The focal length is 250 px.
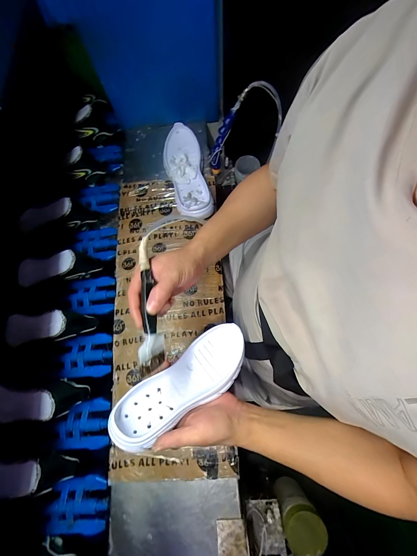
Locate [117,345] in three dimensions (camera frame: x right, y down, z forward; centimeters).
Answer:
(-19.6, 14.6, 53.1)

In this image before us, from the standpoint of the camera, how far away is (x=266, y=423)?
34.8cm

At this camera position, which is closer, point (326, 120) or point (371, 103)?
point (371, 103)

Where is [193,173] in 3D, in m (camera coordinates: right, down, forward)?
(-0.039, -0.266, 0.629)

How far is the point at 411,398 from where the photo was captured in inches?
7.06

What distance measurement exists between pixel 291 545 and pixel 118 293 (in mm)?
591

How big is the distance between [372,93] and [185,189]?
18.00 inches

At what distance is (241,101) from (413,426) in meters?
0.598

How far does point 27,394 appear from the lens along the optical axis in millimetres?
478

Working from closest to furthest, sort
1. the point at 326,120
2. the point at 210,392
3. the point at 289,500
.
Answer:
the point at 326,120 → the point at 210,392 → the point at 289,500

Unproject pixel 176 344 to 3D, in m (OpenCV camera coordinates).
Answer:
(-0.067, 0.140, 0.521)

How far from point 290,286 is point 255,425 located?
200mm

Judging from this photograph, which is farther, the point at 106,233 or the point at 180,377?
the point at 106,233

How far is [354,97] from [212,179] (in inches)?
17.96

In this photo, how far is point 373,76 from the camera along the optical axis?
20.9 cm

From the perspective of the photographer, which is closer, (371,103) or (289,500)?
(371,103)

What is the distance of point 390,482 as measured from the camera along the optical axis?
291 mm

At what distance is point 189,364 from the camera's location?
40.1cm

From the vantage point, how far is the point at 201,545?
42.7 centimetres

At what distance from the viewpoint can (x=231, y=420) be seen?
0.342 meters

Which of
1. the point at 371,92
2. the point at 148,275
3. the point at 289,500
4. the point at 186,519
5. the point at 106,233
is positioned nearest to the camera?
the point at 371,92

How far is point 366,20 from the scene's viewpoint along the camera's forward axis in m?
0.218

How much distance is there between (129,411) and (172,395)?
6.2cm
